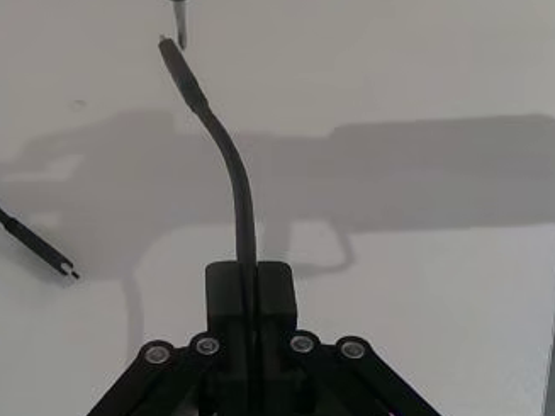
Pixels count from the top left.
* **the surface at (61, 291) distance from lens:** 10.2 inches
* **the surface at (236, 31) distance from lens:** 14.7 inches
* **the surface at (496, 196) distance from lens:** 11.3 inches
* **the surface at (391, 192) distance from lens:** 11.4 inches
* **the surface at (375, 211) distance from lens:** 11.2 inches
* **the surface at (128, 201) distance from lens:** 11.5 inches
